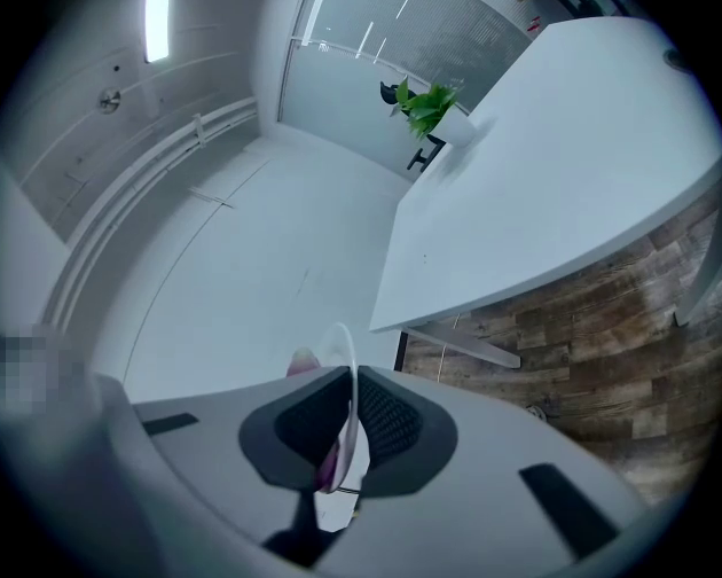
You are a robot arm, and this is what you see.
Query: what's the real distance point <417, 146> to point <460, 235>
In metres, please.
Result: 2.103
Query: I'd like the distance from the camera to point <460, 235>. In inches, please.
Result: 10.8
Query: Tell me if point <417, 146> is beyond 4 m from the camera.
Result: no
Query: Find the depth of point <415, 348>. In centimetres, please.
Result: 139.6
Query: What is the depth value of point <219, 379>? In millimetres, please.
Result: 976
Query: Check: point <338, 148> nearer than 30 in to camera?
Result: no
